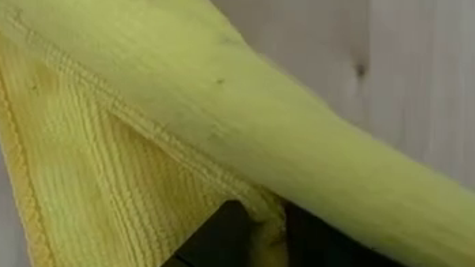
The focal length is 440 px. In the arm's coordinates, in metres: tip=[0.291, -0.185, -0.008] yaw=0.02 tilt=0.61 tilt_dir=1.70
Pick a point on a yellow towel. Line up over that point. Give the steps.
Yellow towel: at (157, 126)
Where the gripper would land: (263, 226)
Gap right in the image ≈ -0.026 m
Gap up in the image ≈ 0.024 m
Image right, in the arm's axes = (cos(yaw), sin(yaw)) = (cos(0.02), sin(0.02)) = (1.000, 0.020)
Image up, in the arm's axes = (-sin(yaw), cos(yaw)) = (-0.020, 1.000)
Move = gap right × image right + gap up × image up = -0.026 × (1.000, 0.020) + 0.024 × (-0.020, 1.000) = (-0.026, 0.023) m
Goal = tip + move = (0.291, -0.185) + (-0.026, 0.023) = (0.265, -0.162) m
Distance to move = √((-0.026)² + 0.023²) = 0.035 m
Lined up before the move (within 0.02 m)? 0.035 ≥ 0.02, so no
